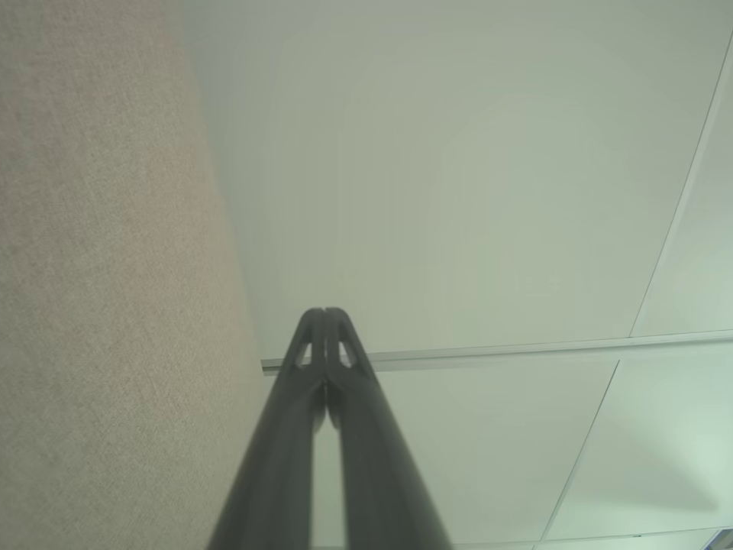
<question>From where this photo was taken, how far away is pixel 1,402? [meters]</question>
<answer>0.135 meters</answer>
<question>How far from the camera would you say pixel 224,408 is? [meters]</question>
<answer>0.367 meters</answer>
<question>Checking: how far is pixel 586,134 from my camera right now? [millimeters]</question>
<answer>688 millimeters</answer>
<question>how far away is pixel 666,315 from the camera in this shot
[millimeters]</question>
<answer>866 millimeters</answer>
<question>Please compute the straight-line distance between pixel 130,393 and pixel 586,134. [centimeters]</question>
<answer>77.3 centimeters</answer>
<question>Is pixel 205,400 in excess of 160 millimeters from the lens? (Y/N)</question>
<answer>Y</answer>
